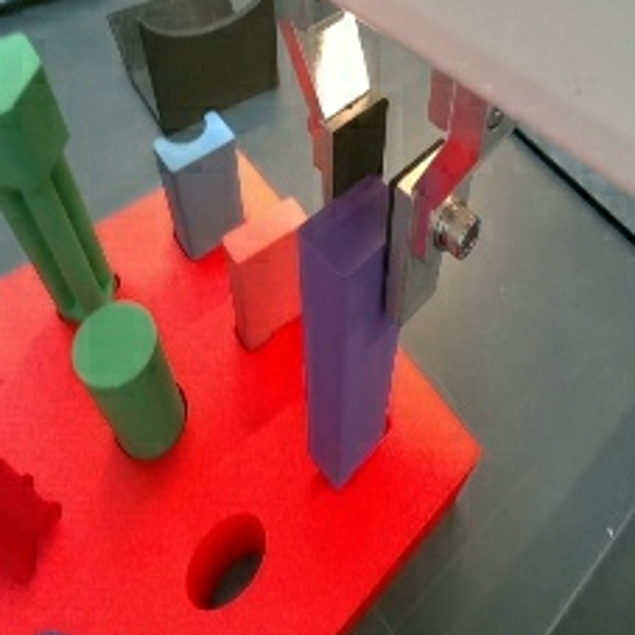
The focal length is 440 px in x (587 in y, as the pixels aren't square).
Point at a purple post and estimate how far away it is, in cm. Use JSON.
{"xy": [351, 342], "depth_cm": 14.6}
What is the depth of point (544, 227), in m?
0.37
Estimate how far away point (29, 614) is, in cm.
17.7
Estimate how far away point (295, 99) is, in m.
0.43
